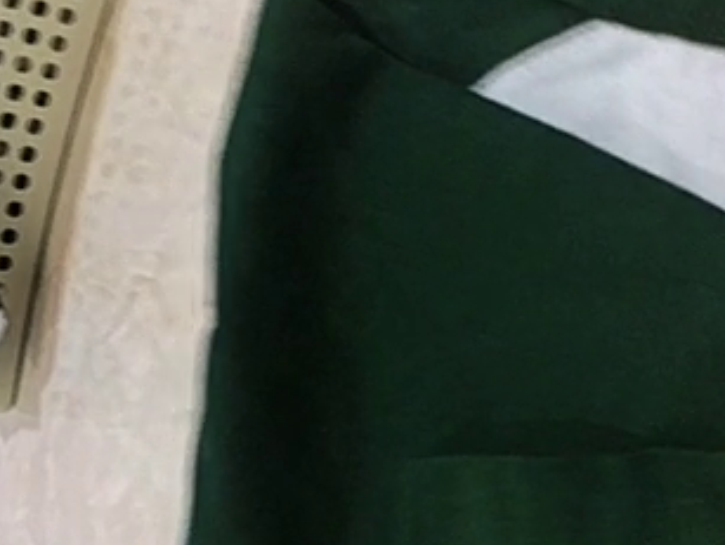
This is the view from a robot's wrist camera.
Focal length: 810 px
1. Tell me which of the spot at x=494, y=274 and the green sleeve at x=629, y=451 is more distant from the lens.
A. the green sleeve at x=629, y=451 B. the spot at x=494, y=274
B
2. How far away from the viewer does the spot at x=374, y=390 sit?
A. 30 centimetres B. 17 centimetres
B
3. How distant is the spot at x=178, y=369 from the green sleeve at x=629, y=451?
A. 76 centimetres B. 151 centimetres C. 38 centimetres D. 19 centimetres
D
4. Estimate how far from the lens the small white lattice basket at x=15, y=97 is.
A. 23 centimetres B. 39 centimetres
B
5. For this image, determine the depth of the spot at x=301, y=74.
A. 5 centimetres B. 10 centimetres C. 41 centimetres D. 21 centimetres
D
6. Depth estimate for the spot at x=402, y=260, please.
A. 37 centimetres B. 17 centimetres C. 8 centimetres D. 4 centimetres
B
